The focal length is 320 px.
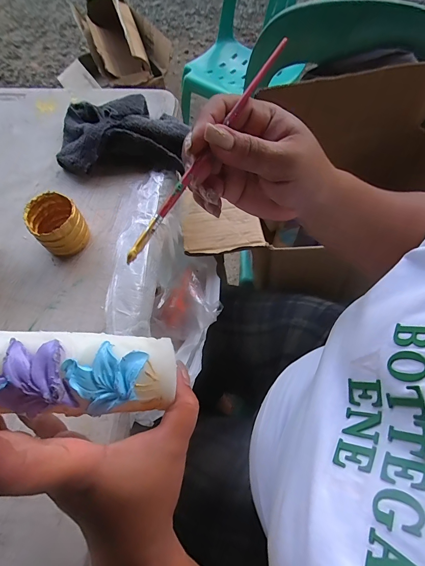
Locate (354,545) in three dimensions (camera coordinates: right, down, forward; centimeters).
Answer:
(7.1, 13.1, 15.8)

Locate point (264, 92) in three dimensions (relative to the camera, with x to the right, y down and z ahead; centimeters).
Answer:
(8.4, -30.8, 51.4)

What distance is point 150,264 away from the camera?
0.385 m

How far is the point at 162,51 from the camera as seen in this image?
1644mm

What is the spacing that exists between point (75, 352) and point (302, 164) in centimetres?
18.2

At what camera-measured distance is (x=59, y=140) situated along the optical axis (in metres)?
0.480

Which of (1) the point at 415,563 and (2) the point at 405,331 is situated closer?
(1) the point at 415,563

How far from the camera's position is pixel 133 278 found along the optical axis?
361mm

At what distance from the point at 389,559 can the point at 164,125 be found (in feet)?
1.544

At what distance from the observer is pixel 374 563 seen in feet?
0.493

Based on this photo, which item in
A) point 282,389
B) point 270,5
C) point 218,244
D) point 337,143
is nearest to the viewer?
point 282,389

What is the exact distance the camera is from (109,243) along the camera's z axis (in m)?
0.386

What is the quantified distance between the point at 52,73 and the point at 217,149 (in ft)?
7.936

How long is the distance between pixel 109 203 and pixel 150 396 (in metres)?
0.300

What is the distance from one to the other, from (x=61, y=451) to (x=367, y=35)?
0.831 metres

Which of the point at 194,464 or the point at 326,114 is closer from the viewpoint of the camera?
the point at 194,464

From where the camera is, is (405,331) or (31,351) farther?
(405,331)

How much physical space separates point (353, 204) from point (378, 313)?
3.86 inches

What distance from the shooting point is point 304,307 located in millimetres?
472

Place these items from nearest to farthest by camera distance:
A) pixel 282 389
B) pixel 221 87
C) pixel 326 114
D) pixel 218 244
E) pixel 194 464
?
1. pixel 282 389
2. pixel 194 464
3. pixel 218 244
4. pixel 326 114
5. pixel 221 87

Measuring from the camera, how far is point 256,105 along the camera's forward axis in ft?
0.680

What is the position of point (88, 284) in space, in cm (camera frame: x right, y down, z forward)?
(-14.1, 0.2, 36.0)

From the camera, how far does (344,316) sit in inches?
10.55
